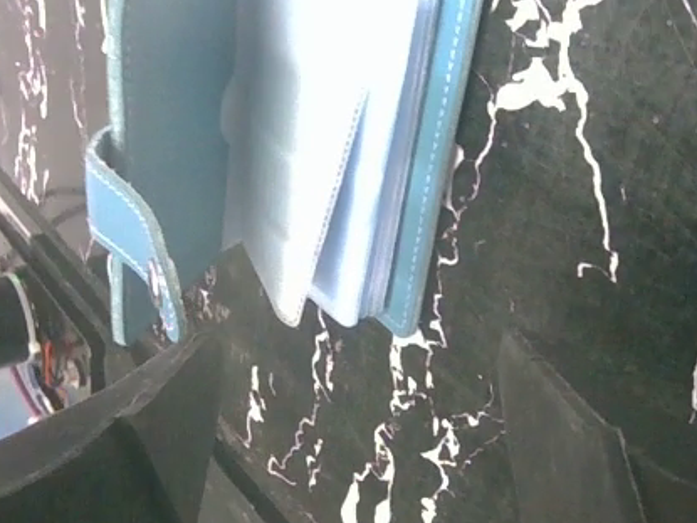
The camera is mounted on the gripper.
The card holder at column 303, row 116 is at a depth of 201 millimetres.
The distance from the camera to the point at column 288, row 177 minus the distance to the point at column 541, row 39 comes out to 51 millimetres.
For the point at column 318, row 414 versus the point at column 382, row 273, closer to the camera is the point at column 382, row 273.
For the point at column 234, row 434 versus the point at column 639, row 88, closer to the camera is the point at column 639, row 88.
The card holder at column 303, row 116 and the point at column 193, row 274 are 70 millimetres apart.
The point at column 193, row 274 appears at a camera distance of 240 millimetres.
